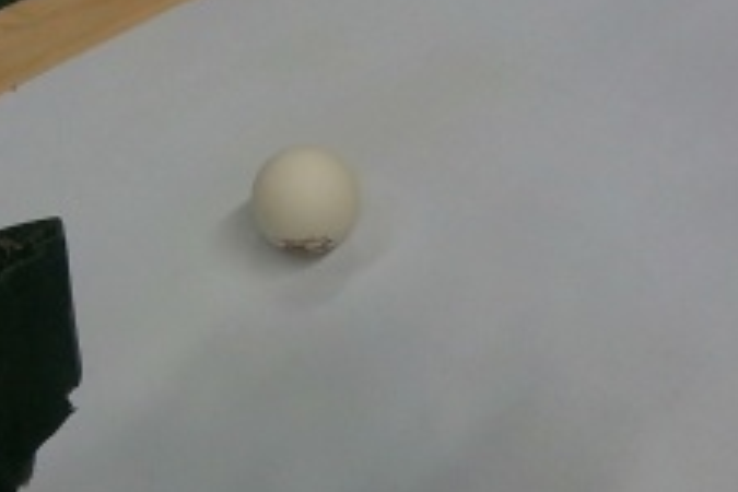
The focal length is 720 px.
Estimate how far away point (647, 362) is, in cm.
24.7
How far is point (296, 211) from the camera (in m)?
0.251
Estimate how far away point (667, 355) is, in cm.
24.9
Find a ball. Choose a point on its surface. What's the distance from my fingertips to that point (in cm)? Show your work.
Where the fingertips would meet: at (418, 271), depth ≈ 11.4 cm
Ball: at (309, 198), depth ≈ 25.1 cm
Forward = object depth - fingertip depth = 25.1 - 11.4 = 13.7 cm
Right of the fingertips ≈ -2.6 cm
Down from the fingertips ≈ -1.7 cm
Straight-line distance = √(forward² + right² + down²) = √(13.7² + (-2.6)² + (-1.7)²) = 14.0 cm
